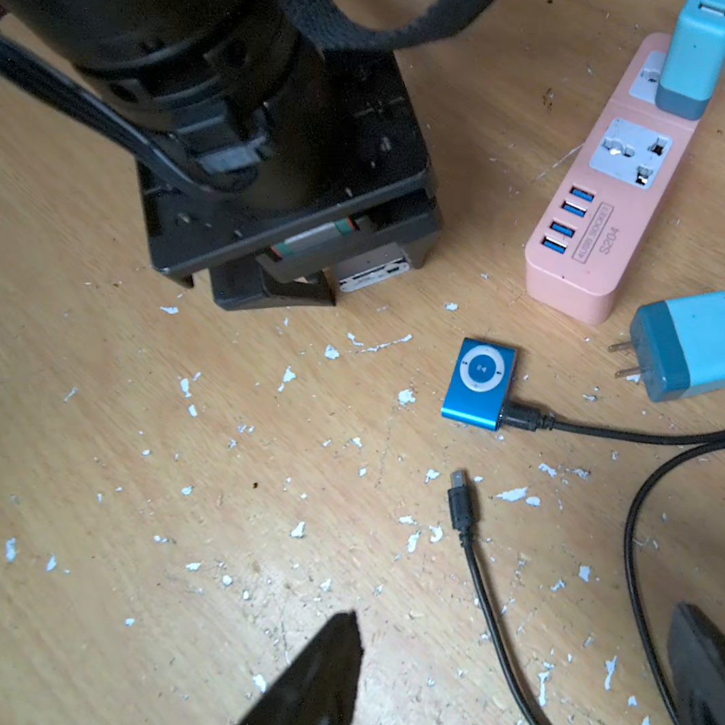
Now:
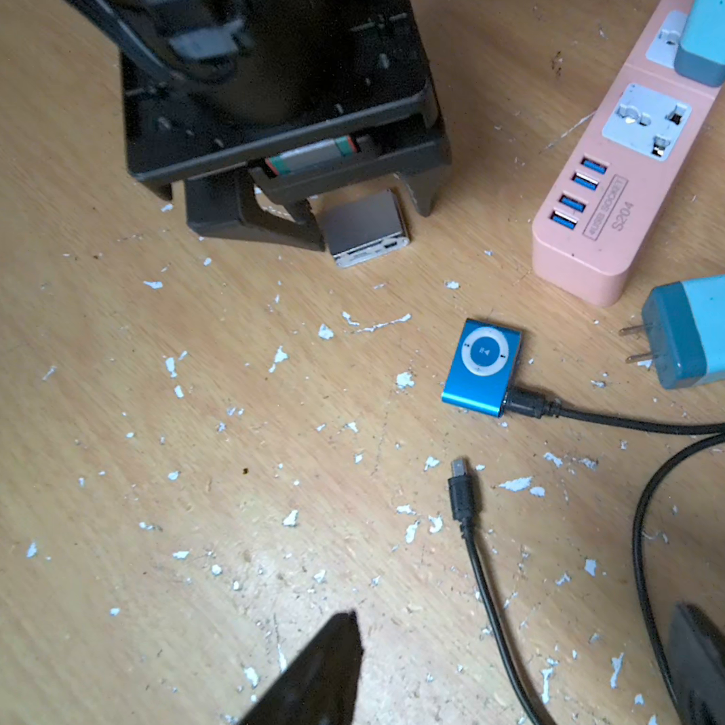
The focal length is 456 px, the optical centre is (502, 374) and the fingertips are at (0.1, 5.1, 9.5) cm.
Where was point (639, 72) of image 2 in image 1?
[623, 107]
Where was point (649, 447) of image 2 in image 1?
[639, 457]
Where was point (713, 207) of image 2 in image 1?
[696, 230]
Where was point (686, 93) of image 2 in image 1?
[667, 127]
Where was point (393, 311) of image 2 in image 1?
[395, 332]
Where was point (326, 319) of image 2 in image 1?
[332, 340]
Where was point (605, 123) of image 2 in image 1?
[592, 155]
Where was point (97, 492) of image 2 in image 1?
[114, 507]
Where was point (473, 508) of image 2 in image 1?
[471, 518]
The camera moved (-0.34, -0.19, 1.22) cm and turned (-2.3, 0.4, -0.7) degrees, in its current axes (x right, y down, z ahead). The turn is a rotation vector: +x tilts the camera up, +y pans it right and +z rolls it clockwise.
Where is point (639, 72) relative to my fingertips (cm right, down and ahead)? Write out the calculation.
Match in image 1: (623, 107)
Lens distortion: small
With the camera's turn undone = (623, 107) rotated by (2.3, -0.4, 0.7) degrees = (626, 84)
Parallax in x = 626 - 639 = -13 px
Pixels from centre = 626 - 502 = 124 px
Depth = (focal length · move right - pixels from centre · move ahead) / parallax = (456 · (-0.34) - 124 · 1.22) / (-13) = (-155.04 - 151.28) / (-13) = -306.32 / (-13) = 23.6 cm
Right of the camera ≈ 7.1 cm
Down from the camera ≈ -14.7 cm
From the fingertips = (right, down, depth) - fingertips = (7.1, -14.7, 23.6) - (0.1, 5.1, 9.5) = (7.0, -19.8, 14.1) cm
Would closing now pinch that exact spot? no
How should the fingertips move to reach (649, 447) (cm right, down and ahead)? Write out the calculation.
Match in image 1: (639, 457)
Lens distortion: small
With the camera's turn undone = (639, 457) rotated by (2.3, -0.4, 0.7) degrees = (634, 440)
Parallax in x = 634 - 649 = -15 px
Pixels from centre = 634 - 502 = 132 px
Depth = (focal length · move right - pixels from centre · move ahead) / parallax = (456 · (-0.34) - 132 · 1.22) / (-15) = (-155.04 - 161.04) / (-15) = -316.08 / (-15) = 21.1 cm
Right of the camera ≈ 6.8 cm
Down from the camera ≈ 3.1 cm
From the fingertips = (right, down, depth) - fingertips = (6.8, 3.1, 21.1) - (0.1, 5.1, 9.5) = (6.7, -2.0, 11.6) cm
Would closing now pinch that exact spot? no
